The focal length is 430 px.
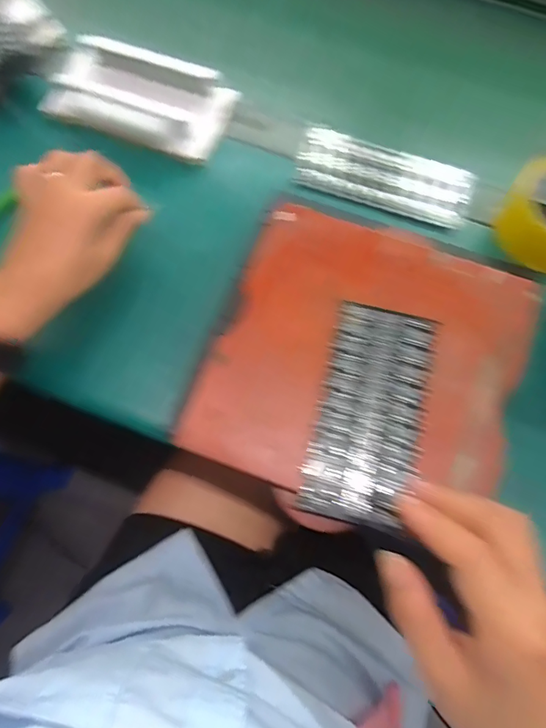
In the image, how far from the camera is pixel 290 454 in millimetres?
332

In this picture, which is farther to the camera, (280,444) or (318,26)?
(318,26)

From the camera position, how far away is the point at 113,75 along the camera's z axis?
1.544ft

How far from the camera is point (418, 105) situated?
610 millimetres

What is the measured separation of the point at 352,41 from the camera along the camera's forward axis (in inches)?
23.15

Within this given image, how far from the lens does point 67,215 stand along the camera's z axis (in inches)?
13.05

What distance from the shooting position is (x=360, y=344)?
34.2 centimetres

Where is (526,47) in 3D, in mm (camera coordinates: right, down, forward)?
(319, -398, 544)

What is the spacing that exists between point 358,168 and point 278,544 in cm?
41.5

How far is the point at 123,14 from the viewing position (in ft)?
1.806

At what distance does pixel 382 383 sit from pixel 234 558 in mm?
285

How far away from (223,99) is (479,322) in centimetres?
33.6

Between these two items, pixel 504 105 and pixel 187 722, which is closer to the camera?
pixel 187 722

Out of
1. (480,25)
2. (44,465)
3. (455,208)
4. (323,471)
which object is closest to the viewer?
(323,471)

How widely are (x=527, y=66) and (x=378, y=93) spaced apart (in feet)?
0.605

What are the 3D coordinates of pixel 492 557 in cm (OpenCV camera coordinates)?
(10.9, 9.7, 21.6)

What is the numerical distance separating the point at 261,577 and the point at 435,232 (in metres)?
0.402

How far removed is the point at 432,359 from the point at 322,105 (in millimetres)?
465

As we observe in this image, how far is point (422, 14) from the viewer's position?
570 mm

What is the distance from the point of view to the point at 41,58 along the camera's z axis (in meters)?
0.459

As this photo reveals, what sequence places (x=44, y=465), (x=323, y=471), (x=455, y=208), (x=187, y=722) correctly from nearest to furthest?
(x=187, y=722)
(x=323, y=471)
(x=455, y=208)
(x=44, y=465)

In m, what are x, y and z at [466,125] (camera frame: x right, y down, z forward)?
(0.267, -0.329, 0.598)

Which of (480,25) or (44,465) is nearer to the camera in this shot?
(480,25)
